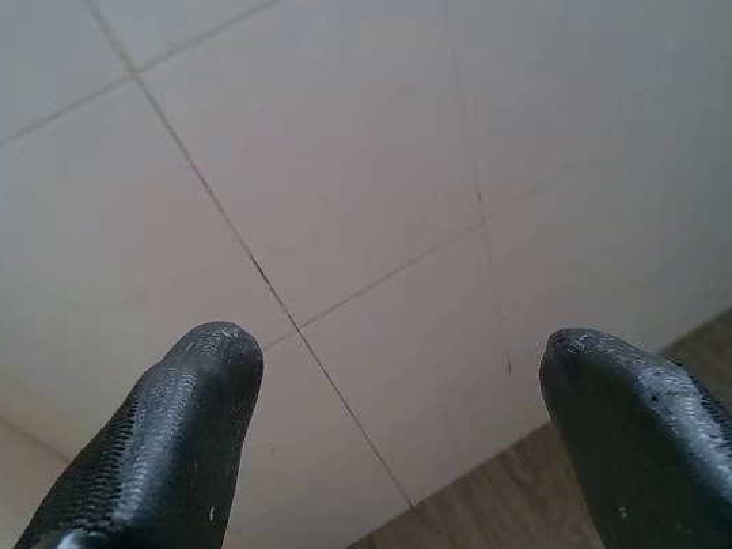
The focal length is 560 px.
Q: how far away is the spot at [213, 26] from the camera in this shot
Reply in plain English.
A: The camera sees the spot at [213, 26] at a depth of 31 centimetres.
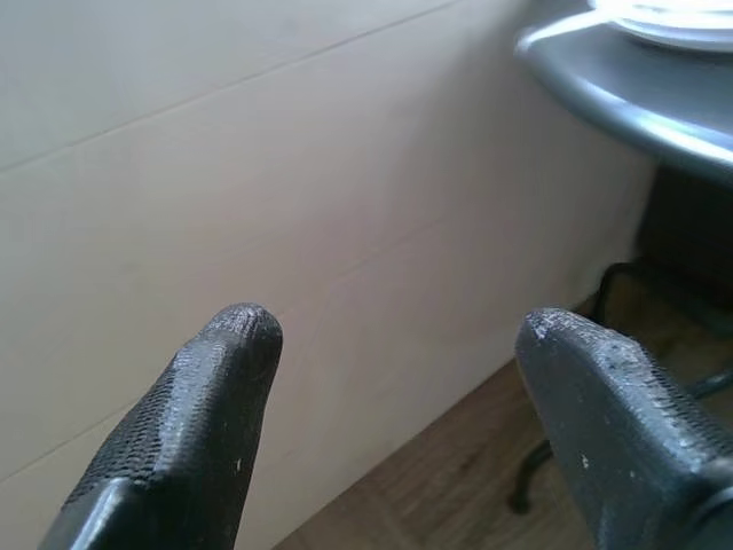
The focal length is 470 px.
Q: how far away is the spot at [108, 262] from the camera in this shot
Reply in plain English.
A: The camera sees the spot at [108, 262] at a depth of 39 centimetres.
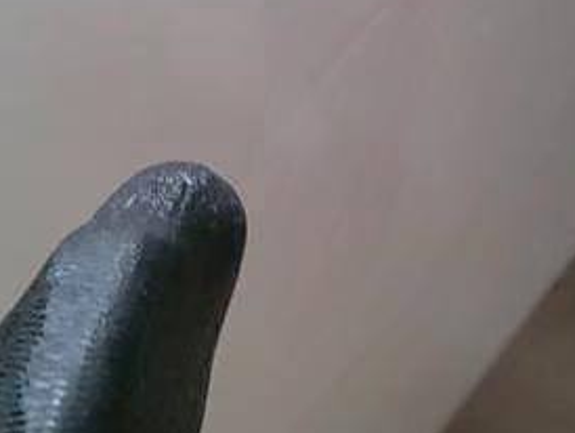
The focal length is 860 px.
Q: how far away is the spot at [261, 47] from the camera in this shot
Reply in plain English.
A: The camera sees the spot at [261, 47] at a depth of 42 centimetres.
